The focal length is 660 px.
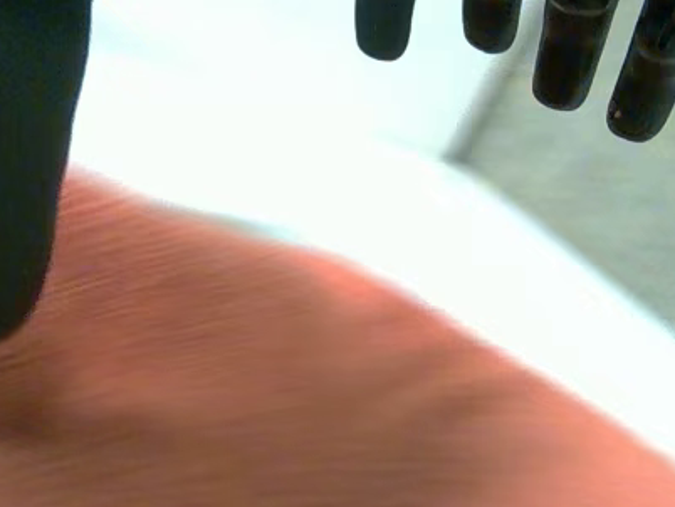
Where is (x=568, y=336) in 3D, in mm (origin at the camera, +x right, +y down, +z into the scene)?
(165, 60, 466)

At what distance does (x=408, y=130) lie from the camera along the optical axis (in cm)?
82.3

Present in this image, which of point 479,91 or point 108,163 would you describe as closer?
point 108,163

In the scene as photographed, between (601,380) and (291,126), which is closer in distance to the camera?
(601,380)

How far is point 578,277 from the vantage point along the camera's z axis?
0.643 meters

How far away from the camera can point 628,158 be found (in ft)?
2.310

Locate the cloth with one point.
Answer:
(247, 475)

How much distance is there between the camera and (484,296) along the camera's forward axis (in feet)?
1.508

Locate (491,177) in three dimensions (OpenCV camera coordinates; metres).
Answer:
(0.198, -0.097, 0.850)

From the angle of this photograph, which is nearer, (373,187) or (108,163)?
(108,163)

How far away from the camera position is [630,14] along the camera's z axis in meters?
0.723

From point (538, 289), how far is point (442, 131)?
37.1cm

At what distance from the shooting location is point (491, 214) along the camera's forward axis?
0.710 metres

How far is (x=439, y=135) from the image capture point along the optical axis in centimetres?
85.5

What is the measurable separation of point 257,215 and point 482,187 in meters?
0.488

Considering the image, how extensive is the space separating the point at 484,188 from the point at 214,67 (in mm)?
360

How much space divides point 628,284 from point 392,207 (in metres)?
0.303

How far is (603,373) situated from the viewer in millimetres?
433
